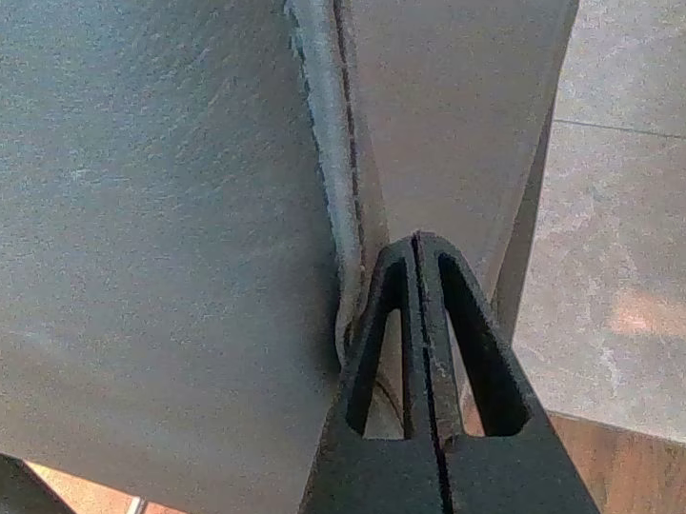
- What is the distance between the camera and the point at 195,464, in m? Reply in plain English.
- About 0.20m.
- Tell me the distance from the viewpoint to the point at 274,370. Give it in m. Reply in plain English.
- Roughly 0.14m from the viewpoint.
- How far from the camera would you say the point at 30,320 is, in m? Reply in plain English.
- 0.16m.
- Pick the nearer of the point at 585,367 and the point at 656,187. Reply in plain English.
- The point at 585,367 is the nearer one.
